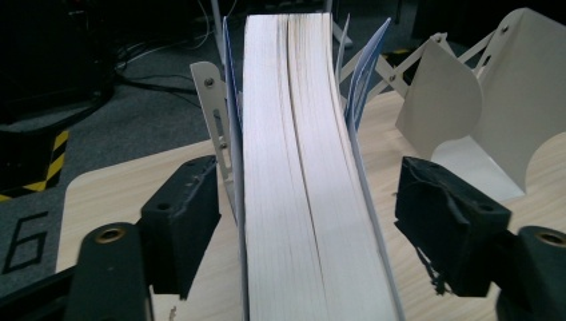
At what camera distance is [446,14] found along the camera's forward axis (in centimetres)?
137.3

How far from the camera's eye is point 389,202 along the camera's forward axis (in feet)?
1.16

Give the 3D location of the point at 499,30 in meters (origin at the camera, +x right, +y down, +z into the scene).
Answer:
(0.248, -0.147, 0.325)

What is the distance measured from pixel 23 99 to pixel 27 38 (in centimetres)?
29.8

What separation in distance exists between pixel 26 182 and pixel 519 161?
4.925ft

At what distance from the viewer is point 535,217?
1.120 ft

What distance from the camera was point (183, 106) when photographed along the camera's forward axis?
1.42 metres

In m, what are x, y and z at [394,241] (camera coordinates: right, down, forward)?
(0.126, 0.091, 0.321)

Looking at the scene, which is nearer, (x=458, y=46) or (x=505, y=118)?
(x=505, y=118)

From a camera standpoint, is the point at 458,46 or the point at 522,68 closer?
the point at 522,68

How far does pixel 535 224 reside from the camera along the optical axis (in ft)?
1.10

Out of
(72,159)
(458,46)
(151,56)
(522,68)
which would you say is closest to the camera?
(522,68)

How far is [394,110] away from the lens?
46.4 cm

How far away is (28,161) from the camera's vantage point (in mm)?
1182

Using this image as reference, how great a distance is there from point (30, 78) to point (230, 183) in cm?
143.0

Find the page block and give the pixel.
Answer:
(301, 186)

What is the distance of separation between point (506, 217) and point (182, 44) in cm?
199.8

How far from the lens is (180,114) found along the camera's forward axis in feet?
4.54
